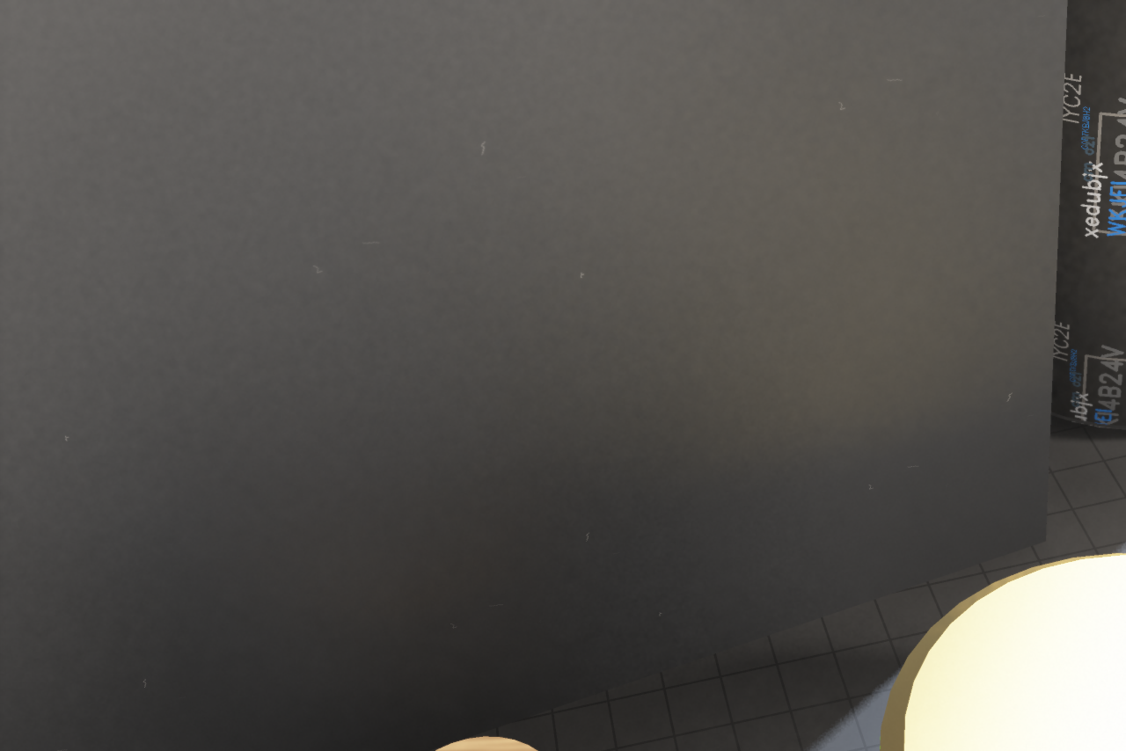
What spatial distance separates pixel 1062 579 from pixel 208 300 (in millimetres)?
147

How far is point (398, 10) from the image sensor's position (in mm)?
184

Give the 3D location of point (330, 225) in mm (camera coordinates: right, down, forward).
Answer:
(-34, -22, 201)

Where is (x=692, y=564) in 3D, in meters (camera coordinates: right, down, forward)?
(0.025, 0.036, 0.263)

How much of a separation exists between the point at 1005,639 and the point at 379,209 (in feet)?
0.40

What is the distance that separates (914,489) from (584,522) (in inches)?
2.59

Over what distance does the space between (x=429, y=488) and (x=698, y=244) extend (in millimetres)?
62

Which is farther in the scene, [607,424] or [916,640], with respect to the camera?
[916,640]

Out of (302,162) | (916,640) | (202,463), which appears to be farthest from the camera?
(916,640)

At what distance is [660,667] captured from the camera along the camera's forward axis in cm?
27.9

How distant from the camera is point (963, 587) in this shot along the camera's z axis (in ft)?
0.92

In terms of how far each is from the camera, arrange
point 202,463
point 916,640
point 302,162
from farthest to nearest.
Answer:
point 916,640
point 202,463
point 302,162

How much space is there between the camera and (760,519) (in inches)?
10.26

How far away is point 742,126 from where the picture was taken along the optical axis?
20.8 centimetres

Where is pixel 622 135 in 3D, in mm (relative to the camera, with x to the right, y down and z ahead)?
(9, -35, 204)

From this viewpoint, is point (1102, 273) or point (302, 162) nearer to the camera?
point (302, 162)

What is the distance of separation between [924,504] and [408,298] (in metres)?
0.12

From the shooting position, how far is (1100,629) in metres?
0.23

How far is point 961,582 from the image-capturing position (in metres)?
0.28

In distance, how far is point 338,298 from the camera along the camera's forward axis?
20.9 centimetres

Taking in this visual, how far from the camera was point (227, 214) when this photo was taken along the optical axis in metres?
0.20

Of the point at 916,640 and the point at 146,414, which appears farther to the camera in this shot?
the point at 916,640

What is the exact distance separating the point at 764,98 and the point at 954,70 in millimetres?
31
